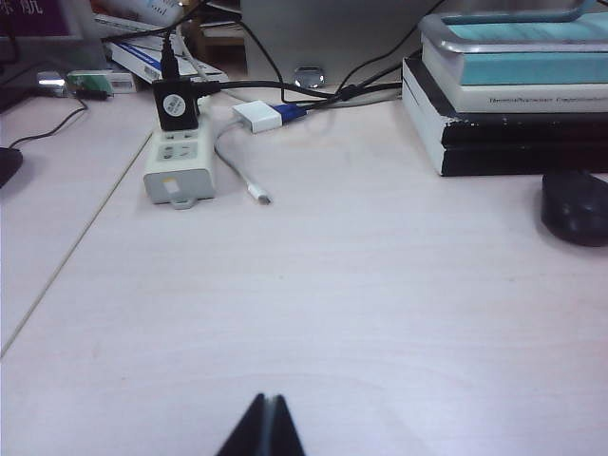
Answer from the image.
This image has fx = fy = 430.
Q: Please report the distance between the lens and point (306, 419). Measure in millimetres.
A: Looks like 219 mm.
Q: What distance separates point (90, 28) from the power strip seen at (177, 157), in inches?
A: That's roughly 13.8 in.
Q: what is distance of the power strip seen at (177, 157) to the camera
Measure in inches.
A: I'd say 14.7 in.
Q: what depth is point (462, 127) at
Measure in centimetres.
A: I'd estimate 39.6 cm.
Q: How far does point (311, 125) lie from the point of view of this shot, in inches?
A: Somewhere near 20.1 in.
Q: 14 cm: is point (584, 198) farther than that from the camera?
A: yes
